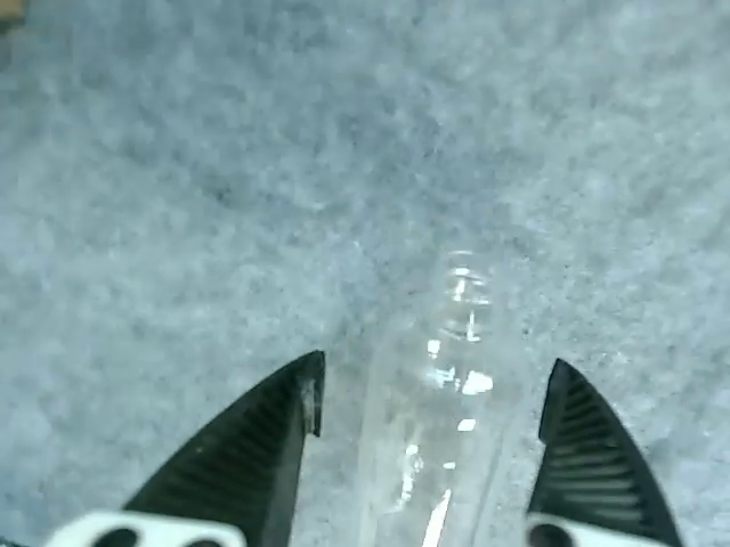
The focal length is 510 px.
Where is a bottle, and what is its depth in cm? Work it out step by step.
Pixel: (445, 399)
Edge pixels: (367, 392), (519, 413)
Apparent size = √((519 − 367)² + (413 − 392)²) = 153 px
Physical size ≈ 4.8 cm
Distance = focal length × physical size / apparent size = 510 × 4.8 / 153 = 16.0 cm
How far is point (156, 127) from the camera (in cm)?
13.0
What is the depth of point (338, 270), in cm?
14.4
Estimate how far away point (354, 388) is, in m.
0.160
